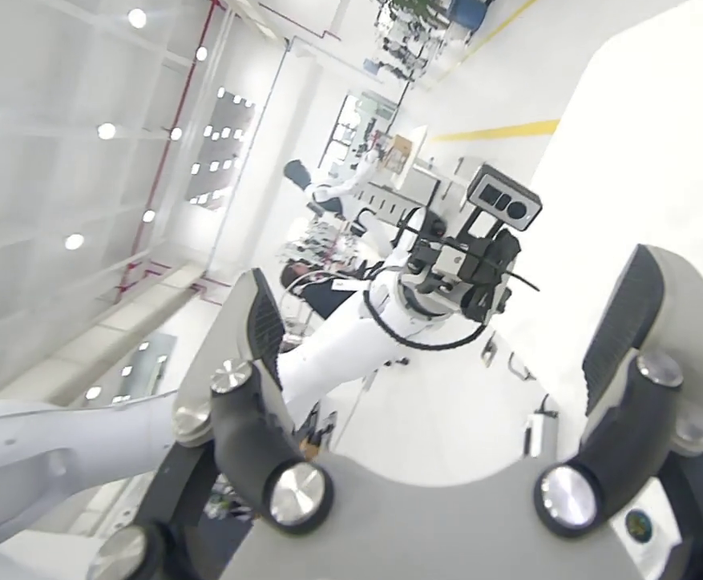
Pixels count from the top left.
Point (155,100) farther than point (535,441) by? -> around 17.2 ft
What's farther from the viewpoint: point (393,412) or point (399,320)? -> point (393,412)
Range to point (181,239)? -> around 25.2 ft
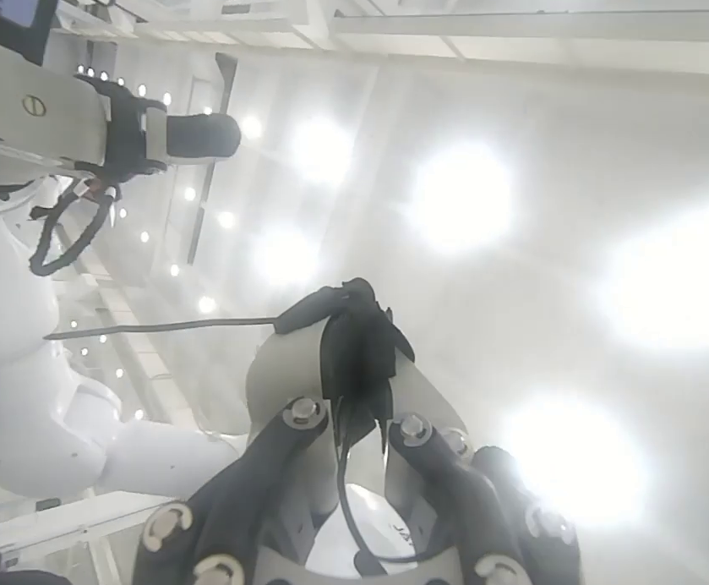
Point (141,41) farther than point (318,154) by? -> around 4.7 ft
What's farther from the viewpoint: point (668,39) or point (342,111)? -> point (342,111)
Range to point (641,210)? -> around 12.2 ft
